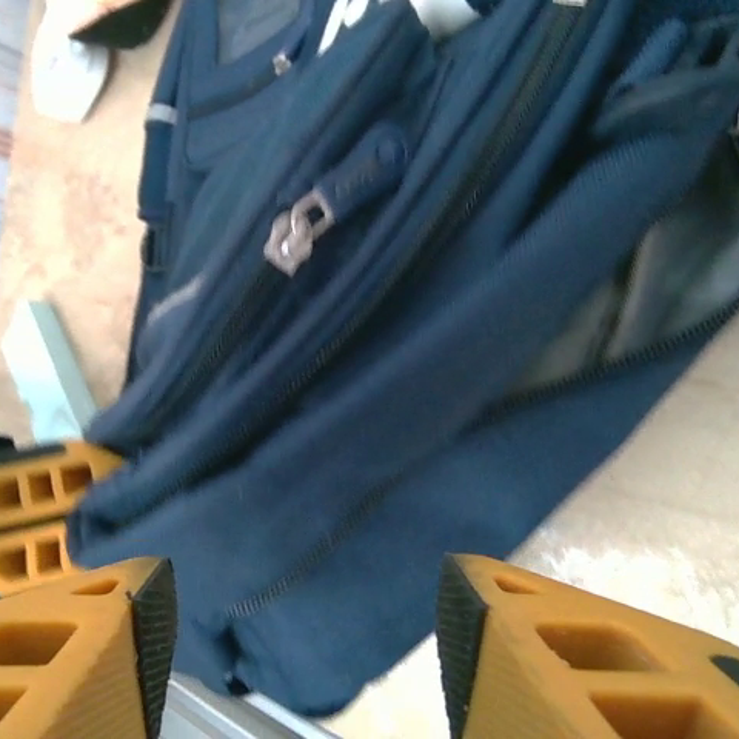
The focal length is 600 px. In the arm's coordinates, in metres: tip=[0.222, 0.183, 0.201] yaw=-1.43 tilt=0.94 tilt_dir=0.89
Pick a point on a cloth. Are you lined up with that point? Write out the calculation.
Cloth: pixel (297, 615)
Going straight down, the gripper lands at: (646, 522)
Gap right in the picture ≈ -0.062 m
Gap up in the picture ≈ -0.022 m
Picture right, in the arm's axes = (cos(yaw), sin(yaw)) = (cos(-1.43), sin(-1.43)) = (0.140, -0.990)
Picture up, in the arm's axes = (-sin(yaw), cos(yaw)) = (0.990, 0.140)
Move = gap right * picture right + gap up * picture up = -0.062 * (0.140, -0.990) + (-0.022) * (0.990, 0.140) = (-0.030, 0.058) m
Target = tip + move = (0.222, 0.183) + (-0.030, 0.058) = (0.192, 0.241) m
Length of the move = sqrt((-0.030)^2 + 0.058^2) = 0.065 m
Lined up (within 0.02 m)? 0.065 >= 0.02, so no
